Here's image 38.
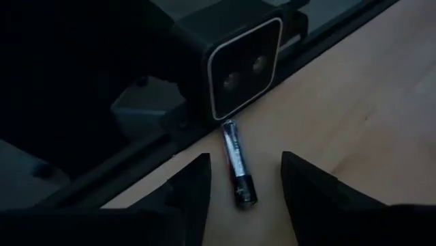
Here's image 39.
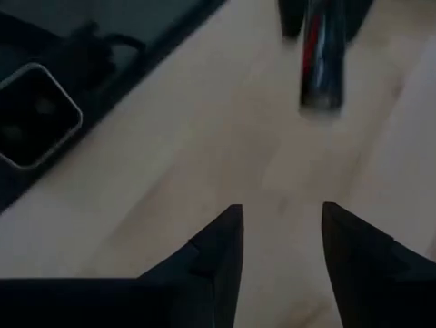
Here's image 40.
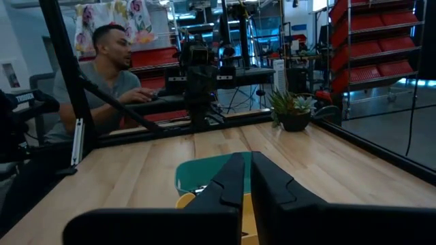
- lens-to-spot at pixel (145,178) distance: 50.1 cm
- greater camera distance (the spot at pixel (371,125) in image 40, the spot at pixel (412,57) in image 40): the spot at pixel (412,57) in image 40
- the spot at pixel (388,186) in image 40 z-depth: 37.6 cm
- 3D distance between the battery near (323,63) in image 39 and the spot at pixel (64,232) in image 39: 14.7 cm
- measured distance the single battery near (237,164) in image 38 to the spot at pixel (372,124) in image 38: 8.1 cm
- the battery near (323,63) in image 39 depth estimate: 6.6 cm
